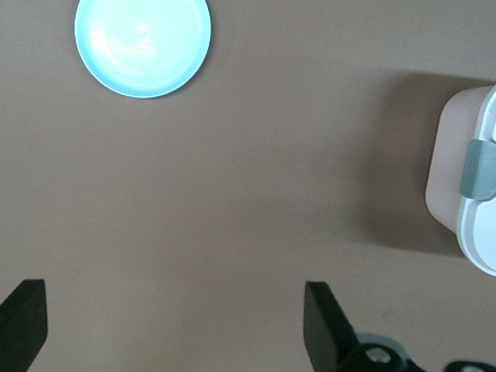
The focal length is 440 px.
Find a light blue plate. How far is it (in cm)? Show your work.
Location: (142, 14)
Opposite edges: (75, 28), (210, 28)
Size in the image = 210 − 75 = 135 px
Real size ≈ 18.4 cm
Distance = focal length × real size ÷ size in the image = 440 × 18.4 ÷ 135 = 60.0 cm
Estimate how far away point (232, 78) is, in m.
0.616
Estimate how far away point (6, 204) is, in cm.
64.1
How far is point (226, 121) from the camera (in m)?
0.624
